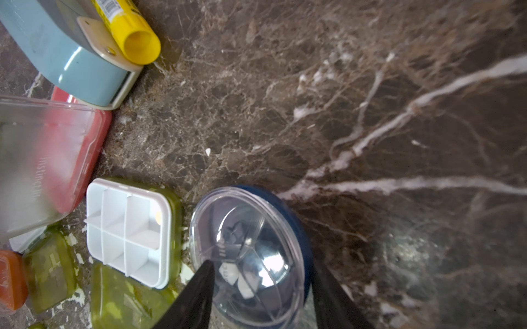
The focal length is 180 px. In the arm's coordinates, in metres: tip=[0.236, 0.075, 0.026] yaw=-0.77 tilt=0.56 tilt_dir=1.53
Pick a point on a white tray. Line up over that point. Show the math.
White tray: pixel (129, 241)
Where the gripper would land: (263, 268)
Error right in the picture ≈ -0.103 m
Error up in the picture ≈ -0.003 m
Picture right, in the arm's axes = (cos(yaw), sin(yaw)) = (cos(-0.77), sin(-0.77)) = (0.718, -0.696)
Picture up, in the arm's axes = (-sin(yaw), cos(yaw)) = (0.696, 0.718)
Move = error right × picture right + error up × picture up = -0.103 × (0.718, -0.696) + (-0.003) × (0.696, 0.718) = (-0.076, 0.070) m
Goal = tip + move = (0.236, 0.075) + (-0.076, 0.070) = (0.160, 0.145) m
Length of the move = √((-0.076)² + 0.070²) = 0.103 m
Lined up already (within 0.02 m)? 0.103 ≥ 0.02, so no
